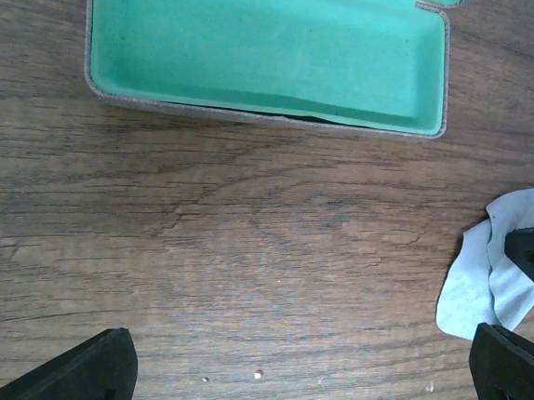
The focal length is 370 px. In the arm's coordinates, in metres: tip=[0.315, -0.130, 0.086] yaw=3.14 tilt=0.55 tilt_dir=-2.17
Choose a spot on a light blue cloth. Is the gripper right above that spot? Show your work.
Light blue cloth: at (487, 288)
Going straight down, the gripper lands at: (248, 292)
Gap right in the picture ≈ 0.142 m
Gap up in the picture ≈ -0.010 m
Picture right, in the arm's axes = (cos(yaw), sin(yaw)) = (cos(3.14), sin(3.14)) = (-1.000, 0.002)
Picture up, in the arm's axes = (-sin(yaw), cos(yaw)) = (-0.002, -1.000)
Move = gap right × picture right + gap up × picture up = 0.142 × (-1.000, 0.002) + (-0.010) × (-0.002, -1.000) = (-0.142, 0.010) m
Goal = tip + move = (0.315, -0.130) + (-0.142, 0.010) = (0.173, -0.120) m
Distance to move = √((-0.142)² + 0.010²) = 0.142 m
Lined up (within 0.02 m)? 0.142 ≥ 0.02, so no
